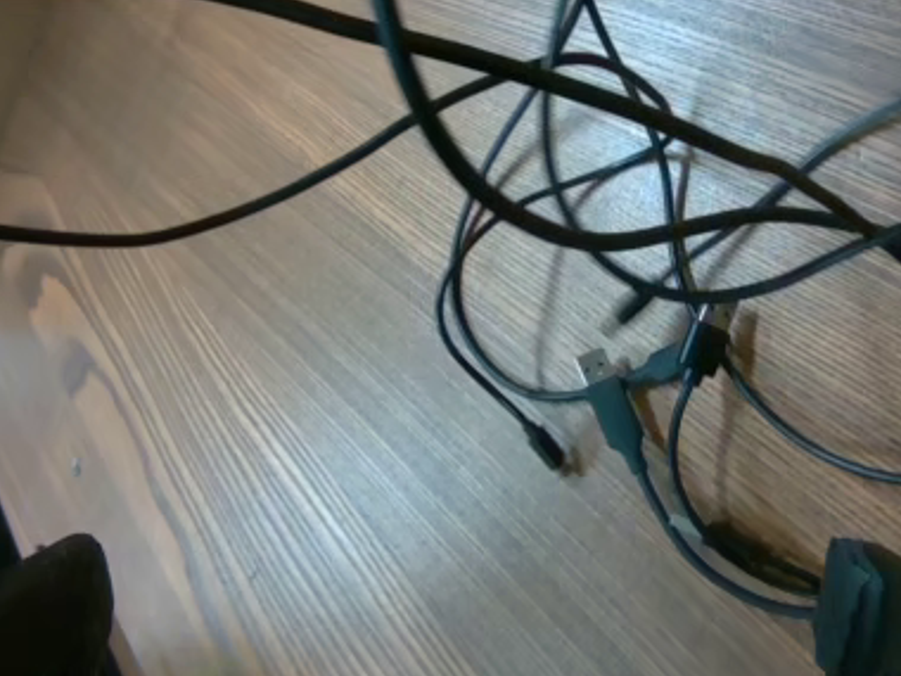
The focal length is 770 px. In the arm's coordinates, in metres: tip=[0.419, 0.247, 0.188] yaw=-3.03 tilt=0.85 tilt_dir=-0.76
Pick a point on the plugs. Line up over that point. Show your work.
Plugs: at (638, 380)
Spot straight below the gripper: (832, 490)
Offset right in the picture ≈ -0.067 m
Offset up in the picture ≈ 0.039 m
Picture right, in the arm's axes = (cos(yaw), sin(yaw)) = (cos(-3.03), sin(-3.03)) = (-0.994, -0.111)
Picture up, in the arm's axes = (-sin(yaw), cos(yaw)) = (0.111, -0.994)
Move = offset right × picture right + offset up × picture up = -0.067 × (-0.994, -0.111) + 0.039 × (0.111, -0.994) = (0.071, -0.031) m
Goal = tip + move = (0.419, 0.247) + (0.071, -0.031) = (0.490, 0.216) m
Distance to move = √(0.071² + (-0.031)²) = 0.077 m
Lined up to begin with (within 0.02 m)? 0.077 ≥ 0.02, so no
